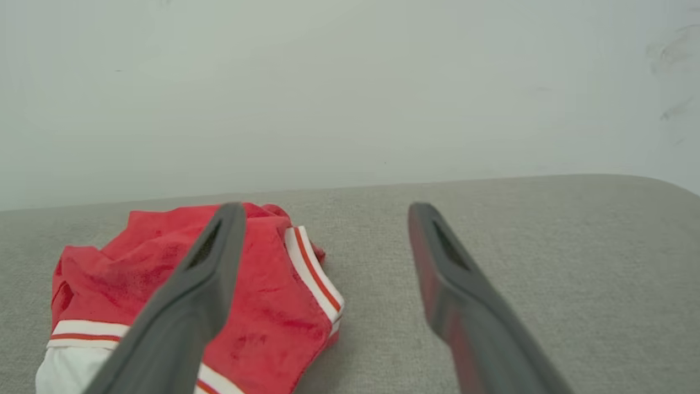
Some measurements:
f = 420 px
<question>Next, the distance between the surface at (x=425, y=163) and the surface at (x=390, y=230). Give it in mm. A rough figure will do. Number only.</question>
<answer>308</answer>
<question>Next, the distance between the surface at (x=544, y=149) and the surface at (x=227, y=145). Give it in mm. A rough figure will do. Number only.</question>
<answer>517</answer>
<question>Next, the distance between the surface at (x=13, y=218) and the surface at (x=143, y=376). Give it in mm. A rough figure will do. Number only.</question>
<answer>634</answer>
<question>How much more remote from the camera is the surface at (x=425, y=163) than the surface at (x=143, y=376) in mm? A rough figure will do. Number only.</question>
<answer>626</answer>
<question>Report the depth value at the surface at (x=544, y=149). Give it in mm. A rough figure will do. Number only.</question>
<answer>673</answer>
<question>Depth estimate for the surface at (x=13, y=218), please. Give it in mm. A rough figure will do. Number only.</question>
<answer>529</answer>
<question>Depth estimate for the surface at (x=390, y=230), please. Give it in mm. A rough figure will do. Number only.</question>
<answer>407</answer>
